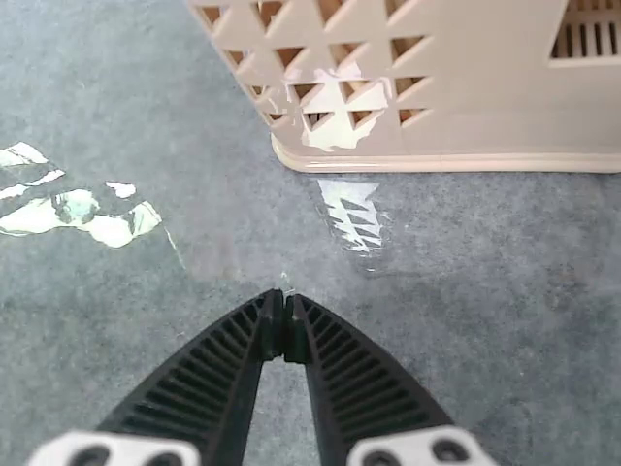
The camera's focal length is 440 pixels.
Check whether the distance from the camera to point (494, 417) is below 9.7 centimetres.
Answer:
Nope
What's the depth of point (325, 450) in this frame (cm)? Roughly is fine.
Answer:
8 centimetres
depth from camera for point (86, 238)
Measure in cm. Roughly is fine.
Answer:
20 centimetres
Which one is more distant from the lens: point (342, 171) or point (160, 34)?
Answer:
Point (160, 34)
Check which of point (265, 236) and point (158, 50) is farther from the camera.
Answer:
Point (158, 50)
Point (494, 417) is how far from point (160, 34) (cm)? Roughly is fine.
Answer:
24 centimetres
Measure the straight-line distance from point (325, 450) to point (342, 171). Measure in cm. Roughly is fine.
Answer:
12 centimetres
